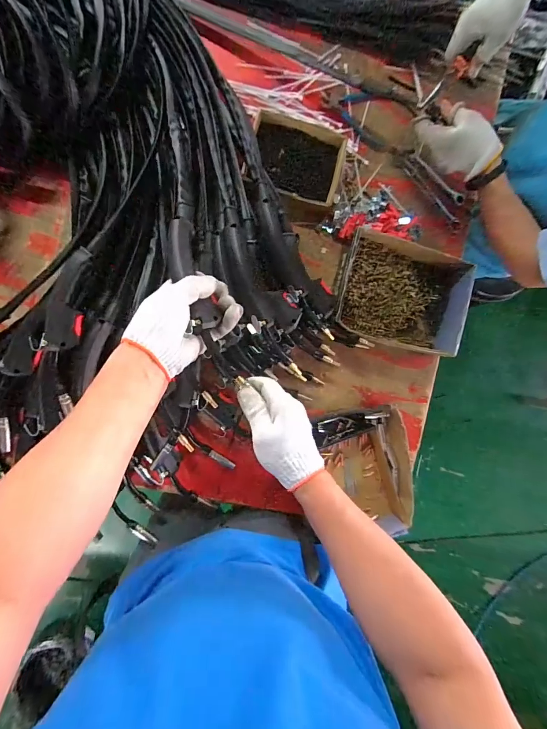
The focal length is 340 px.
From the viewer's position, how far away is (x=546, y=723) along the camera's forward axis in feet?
5.720

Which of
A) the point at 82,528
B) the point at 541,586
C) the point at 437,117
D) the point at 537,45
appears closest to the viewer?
the point at 82,528

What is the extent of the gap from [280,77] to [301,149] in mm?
144

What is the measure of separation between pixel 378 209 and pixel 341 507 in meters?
0.561

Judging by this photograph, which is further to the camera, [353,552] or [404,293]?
[404,293]

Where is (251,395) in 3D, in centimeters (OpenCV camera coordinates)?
(-2.6, 3.8, 40.9)

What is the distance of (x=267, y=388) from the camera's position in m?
0.416

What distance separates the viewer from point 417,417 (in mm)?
713

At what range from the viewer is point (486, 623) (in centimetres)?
167.9

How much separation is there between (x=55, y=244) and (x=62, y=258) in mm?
85

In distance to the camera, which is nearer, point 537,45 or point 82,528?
point 82,528

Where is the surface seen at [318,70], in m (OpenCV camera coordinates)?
(0.088, -0.573, 0.659)

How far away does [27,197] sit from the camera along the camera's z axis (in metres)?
0.567

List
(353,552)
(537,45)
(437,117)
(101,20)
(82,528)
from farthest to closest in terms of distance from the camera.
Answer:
1. (537,45)
2. (437,117)
3. (101,20)
4. (353,552)
5. (82,528)

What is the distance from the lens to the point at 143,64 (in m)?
0.571

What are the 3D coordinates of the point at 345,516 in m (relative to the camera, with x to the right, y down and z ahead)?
(0.082, 0.172, 0.383)

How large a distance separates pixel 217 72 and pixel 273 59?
5.30 inches

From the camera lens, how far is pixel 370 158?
0.681m

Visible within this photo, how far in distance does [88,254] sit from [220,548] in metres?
0.495

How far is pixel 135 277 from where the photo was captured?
0.575m

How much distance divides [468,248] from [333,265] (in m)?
0.306

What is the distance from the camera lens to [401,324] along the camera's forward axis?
687mm
